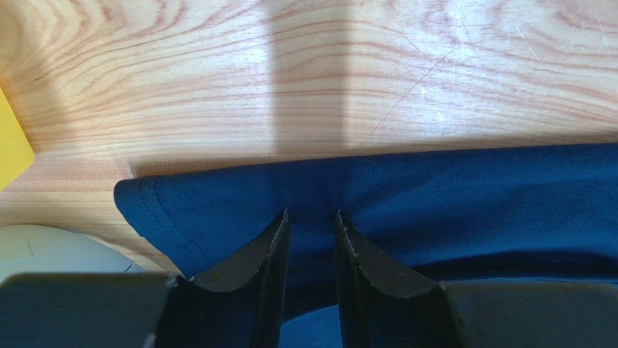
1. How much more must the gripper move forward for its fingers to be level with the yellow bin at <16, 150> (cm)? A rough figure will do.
Along the gripper's pointing direction, the yellow bin lies ahead of the fingertips by 1cm.
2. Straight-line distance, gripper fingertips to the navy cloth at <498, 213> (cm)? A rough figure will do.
The Euclidean distance from the gripper fingertips to the navy cloth is 8cm.
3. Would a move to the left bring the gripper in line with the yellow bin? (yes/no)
Yes
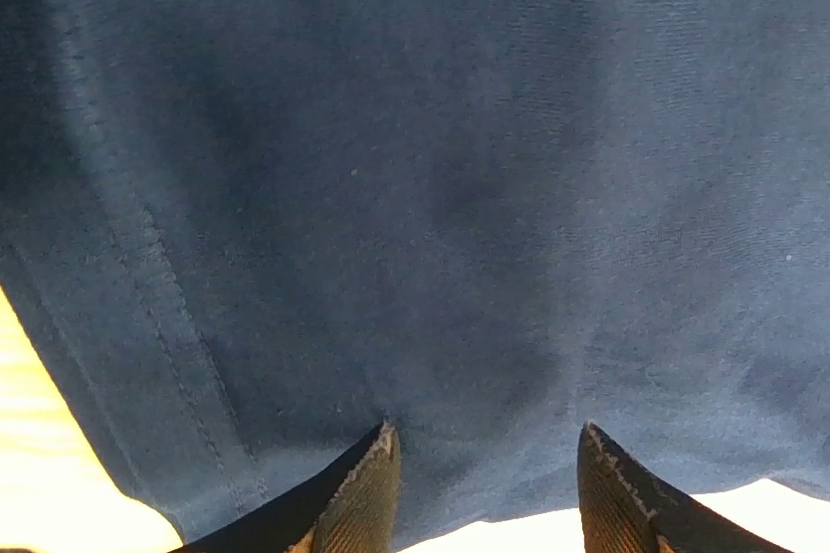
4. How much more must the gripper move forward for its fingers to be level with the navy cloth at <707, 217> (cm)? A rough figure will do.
Along the gripper's pointing direction, the navy cloth lies ahead of the fingertips by 2cm.
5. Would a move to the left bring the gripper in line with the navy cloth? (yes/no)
No
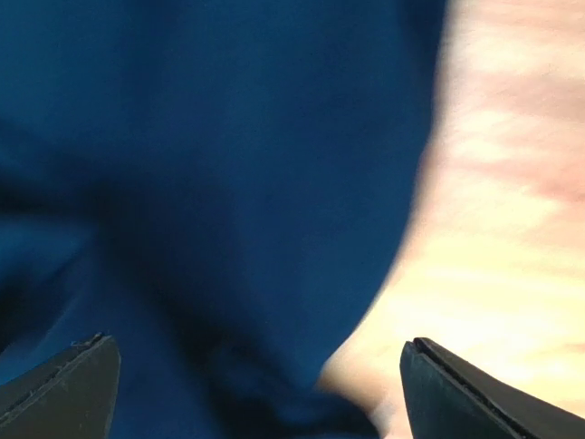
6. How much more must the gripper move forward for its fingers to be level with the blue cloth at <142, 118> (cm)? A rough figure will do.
Along the gripper's pointing direction, the blue cloth at <142, 118> lies ahead of the fingertips by 10cm.
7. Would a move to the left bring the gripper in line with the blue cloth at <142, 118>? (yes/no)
Yes
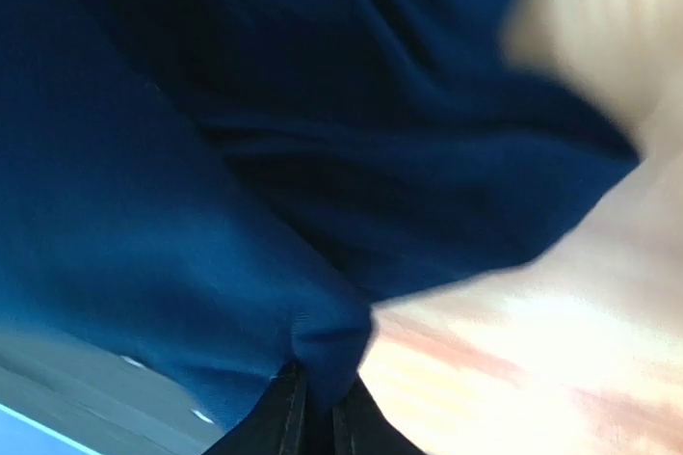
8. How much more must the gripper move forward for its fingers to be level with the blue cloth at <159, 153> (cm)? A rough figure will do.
Along the gripper's pointing direction, the blue cloth lies ahead of the fingertips by 4cm.
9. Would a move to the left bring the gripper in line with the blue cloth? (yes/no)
Yes
